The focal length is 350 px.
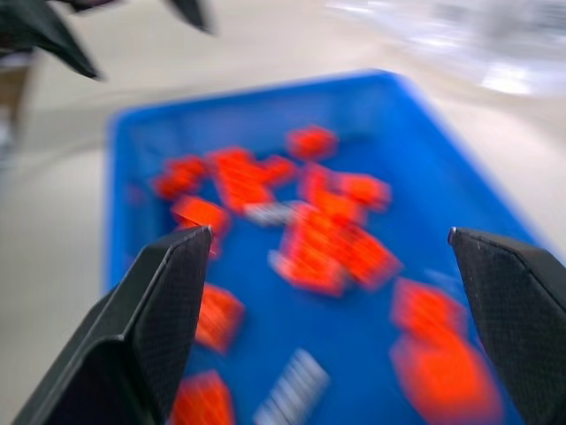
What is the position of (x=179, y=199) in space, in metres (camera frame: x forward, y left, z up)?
(0.273, 0.077, 0.010)

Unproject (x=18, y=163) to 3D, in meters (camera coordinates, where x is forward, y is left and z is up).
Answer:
(0.318, 0.240, 0.045)

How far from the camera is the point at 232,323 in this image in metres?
0.209

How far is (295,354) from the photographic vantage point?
0.200 metres

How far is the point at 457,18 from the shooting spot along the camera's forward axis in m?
0.383

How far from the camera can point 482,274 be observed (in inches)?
3.36

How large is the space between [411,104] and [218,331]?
209 mm

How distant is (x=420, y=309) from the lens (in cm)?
21.0

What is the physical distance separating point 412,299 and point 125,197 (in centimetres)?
19.3

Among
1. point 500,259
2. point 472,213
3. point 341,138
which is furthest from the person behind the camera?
point 341,138

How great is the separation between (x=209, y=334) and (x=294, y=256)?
2.89 inches

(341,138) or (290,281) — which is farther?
(341,138)

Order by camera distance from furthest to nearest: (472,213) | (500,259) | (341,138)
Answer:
1. (341,138)
2. (472,213)
3. (500,259)

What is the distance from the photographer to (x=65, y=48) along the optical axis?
0.191 metres

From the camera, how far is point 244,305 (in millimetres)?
218

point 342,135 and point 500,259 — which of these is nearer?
point 500,259

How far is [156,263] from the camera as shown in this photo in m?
0.070

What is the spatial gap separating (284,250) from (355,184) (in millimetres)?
79

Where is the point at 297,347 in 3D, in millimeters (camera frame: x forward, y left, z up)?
(202, -11, -78)

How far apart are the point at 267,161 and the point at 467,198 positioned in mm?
155

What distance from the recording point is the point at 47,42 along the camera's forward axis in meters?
0.187

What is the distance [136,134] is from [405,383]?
0.804 ft

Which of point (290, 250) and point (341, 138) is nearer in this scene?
point (290, 250)
